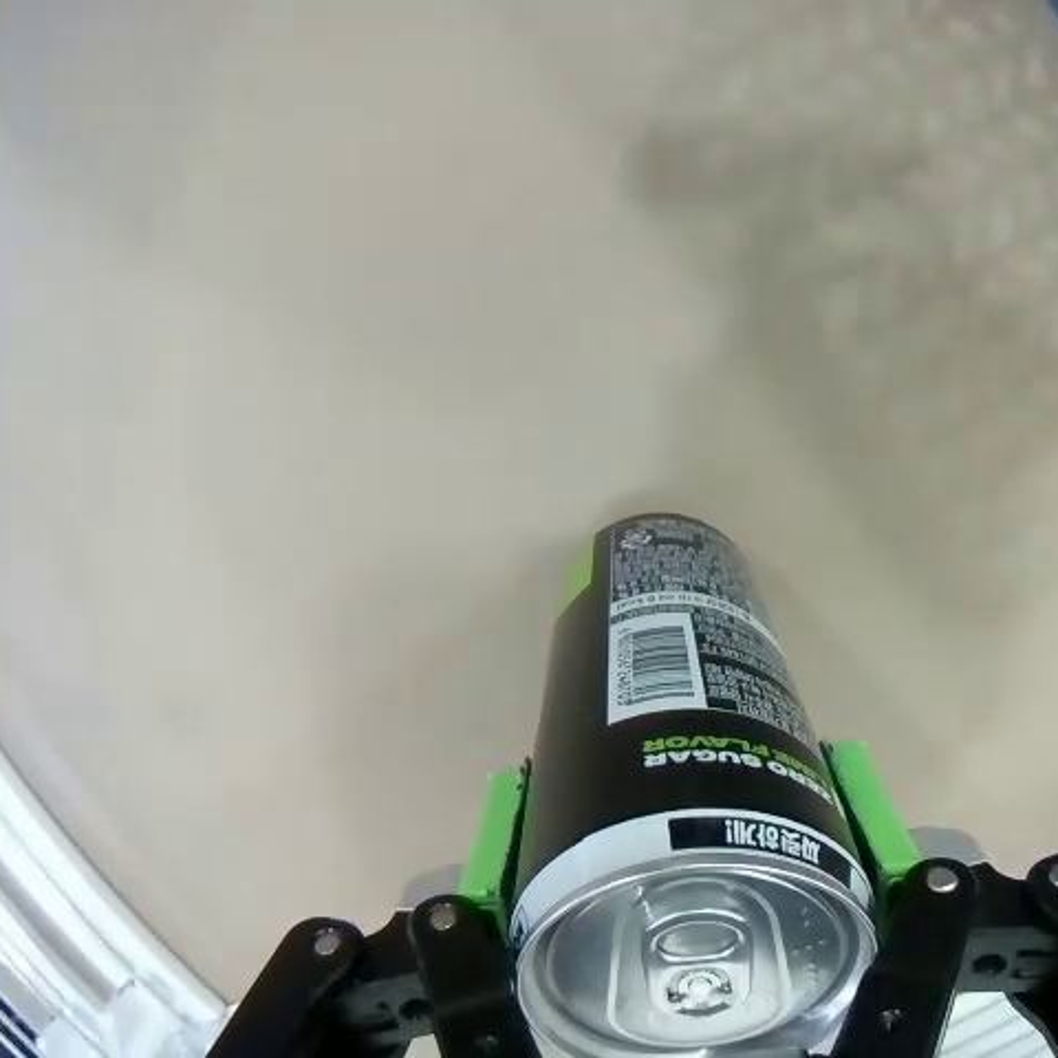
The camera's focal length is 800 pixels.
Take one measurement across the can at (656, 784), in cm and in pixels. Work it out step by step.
Actual span ≈ 4.7 cm
Edges: (530, 790), (827, 776)
Span in pixels = √((827 - 530)² + (790 - 776)²) = 297 px
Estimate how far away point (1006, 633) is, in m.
0.240
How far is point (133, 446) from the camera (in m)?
0.241
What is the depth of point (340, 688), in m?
0.263
